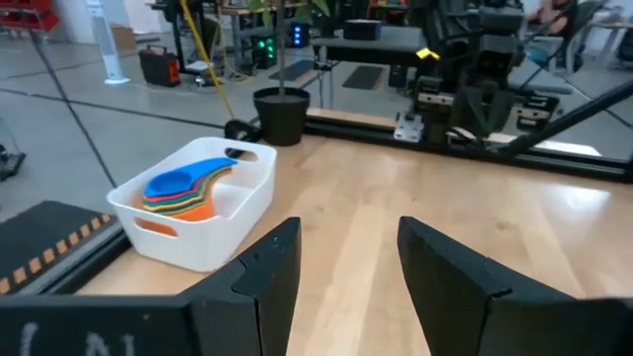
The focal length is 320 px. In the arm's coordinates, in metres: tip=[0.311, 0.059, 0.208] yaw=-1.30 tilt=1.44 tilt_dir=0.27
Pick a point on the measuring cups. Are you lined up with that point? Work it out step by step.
Measuring cups: at (188, 190)
Going straight down, the gripper lands: below the image
Gap right in the image ≈ -0.163 m
Gap up in the image ≈ 0.247 m
Image right, in the arm's axes = (cos(yaw), sin(yaw)) = (cos(-1.30), sin(-1.30)) = (0.267, -0.964)
Image up, in the arm's axes = (-sin(yaw), cos(yaw)) = (0.964, 0.267)
Move = gap right * image right + gap up * image up = -0.163 * (0.267, -0.964) + 0.247 * (0.964, 0.267) = (0.195, 0.223) m
Target = tip + move = (0.311, 0.059) + (0.195, 0.223) = (0.506, 0.282) m
Distance to move = sqrt(0.195^2 + 0.223^2) = 0.296 m
Lined up (within 0.02 m)? 0.296 >= 0.02, so no
